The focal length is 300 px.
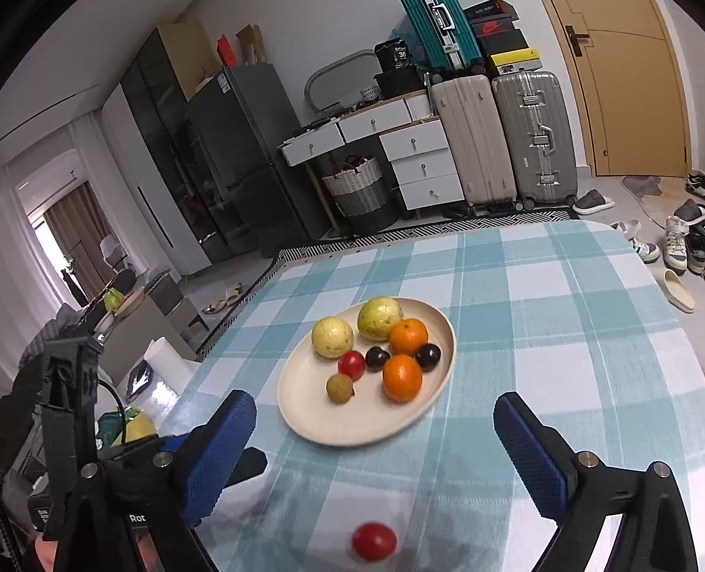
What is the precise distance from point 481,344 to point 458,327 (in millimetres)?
39

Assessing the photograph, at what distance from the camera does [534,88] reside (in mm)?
1012

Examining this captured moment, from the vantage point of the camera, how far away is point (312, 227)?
7.039ft

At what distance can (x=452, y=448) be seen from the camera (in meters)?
0.21

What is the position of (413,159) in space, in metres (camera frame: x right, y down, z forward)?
(0.322, -0.707, 1.546)

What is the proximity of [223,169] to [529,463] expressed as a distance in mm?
2425

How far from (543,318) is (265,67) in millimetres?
2447

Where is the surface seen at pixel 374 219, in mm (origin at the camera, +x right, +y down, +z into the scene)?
(134, -419, 1872)

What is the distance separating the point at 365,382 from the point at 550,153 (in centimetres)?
151.5

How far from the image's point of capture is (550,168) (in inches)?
48.03

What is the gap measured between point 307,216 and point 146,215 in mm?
2229

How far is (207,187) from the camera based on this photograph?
2345 mm

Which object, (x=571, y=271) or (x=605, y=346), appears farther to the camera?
(x=571, y=271)

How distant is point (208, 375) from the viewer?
1.482 ft

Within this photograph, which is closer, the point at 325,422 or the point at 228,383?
the point at 325,422

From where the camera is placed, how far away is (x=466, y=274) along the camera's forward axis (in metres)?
0.39

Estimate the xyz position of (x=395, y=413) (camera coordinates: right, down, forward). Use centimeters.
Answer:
(3.8, 11.6, 25.6)

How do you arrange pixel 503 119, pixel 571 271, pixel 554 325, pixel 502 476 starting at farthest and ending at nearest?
pixel 503 119 → pixel 571 271 → pixel 554 325 → pixel 502 476

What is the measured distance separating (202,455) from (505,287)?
35.9cm

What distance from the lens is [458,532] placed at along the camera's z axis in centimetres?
14.7

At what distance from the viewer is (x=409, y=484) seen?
0.642 ft

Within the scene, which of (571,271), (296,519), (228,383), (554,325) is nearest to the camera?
(296,519)

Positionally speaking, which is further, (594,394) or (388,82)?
(388,82)
